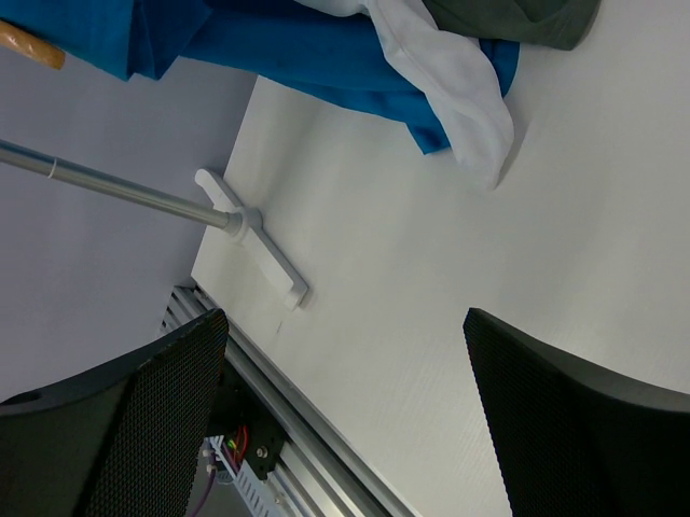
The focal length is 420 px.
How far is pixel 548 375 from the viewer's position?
0.088 metres

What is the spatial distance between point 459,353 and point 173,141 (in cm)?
57.2

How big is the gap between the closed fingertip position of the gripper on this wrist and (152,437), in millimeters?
73

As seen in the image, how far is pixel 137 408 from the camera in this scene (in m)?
0.087

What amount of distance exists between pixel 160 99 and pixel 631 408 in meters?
0.729

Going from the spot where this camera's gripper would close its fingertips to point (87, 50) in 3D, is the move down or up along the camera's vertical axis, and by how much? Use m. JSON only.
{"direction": "up", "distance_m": 0.154}

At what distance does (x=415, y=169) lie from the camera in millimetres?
422

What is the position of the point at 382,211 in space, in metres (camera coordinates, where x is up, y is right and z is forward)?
(0.054, 0.035, 0.445)

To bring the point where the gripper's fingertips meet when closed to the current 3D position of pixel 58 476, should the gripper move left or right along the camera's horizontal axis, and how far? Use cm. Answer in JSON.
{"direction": "left", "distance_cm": 4.3}

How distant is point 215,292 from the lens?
2.198 feet

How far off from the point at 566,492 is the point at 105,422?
0.088m

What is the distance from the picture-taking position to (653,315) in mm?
265

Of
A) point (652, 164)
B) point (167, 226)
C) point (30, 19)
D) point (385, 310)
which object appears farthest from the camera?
point (167, 226)

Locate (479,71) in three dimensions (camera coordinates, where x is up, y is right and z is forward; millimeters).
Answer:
(161, 109, 351)

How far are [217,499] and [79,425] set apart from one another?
23.73 inches

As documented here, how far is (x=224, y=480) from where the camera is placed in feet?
1.864

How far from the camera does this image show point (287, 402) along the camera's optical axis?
0.520 metres

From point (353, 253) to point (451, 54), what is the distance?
21.7cm

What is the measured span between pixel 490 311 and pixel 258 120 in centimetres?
48.8

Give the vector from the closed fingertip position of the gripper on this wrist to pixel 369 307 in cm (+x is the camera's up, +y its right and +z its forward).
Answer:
(-2.6, 2.2, 28.7)

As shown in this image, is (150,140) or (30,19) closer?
(30,19)

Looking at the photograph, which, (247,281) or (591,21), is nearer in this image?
(591,21)

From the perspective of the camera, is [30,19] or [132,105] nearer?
[30,19]

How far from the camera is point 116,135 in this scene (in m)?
0.629

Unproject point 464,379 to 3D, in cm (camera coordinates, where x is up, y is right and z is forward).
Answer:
(-9.7, 9.5, 35.0)

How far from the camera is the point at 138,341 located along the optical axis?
775mm

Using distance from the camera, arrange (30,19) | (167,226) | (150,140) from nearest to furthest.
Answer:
1. (30,19)
2. (150,140)
3. (167,226)
